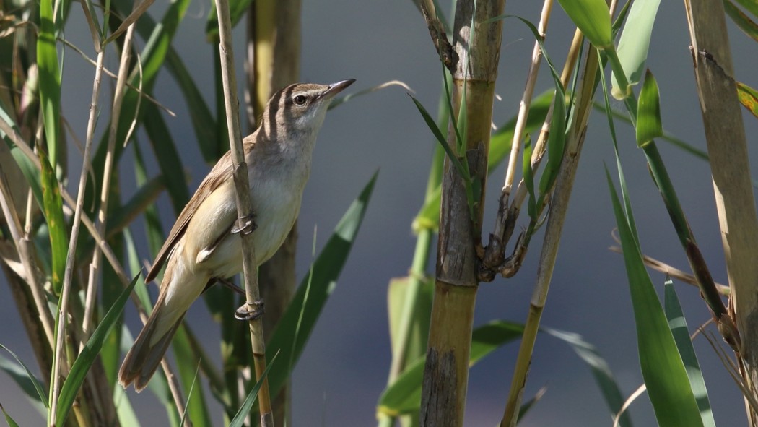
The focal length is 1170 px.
will need to grip the perched bird at column 218, row 216, how wide is it
Give it in mm.
49 mm.
How far would I have to move to get from the perched bird at column 218, row 216 to the curved green leaf at column 315, row 292 in a straight line, in mm?
60 mm.
Compute the depth of the curved green leaf at column 315, row 292 in camera coordinates. Give it in mm.
560 mm.
Need to know how long the perched bird at column 218, row 216 is before moving on. Give it in mm.
188 mm.
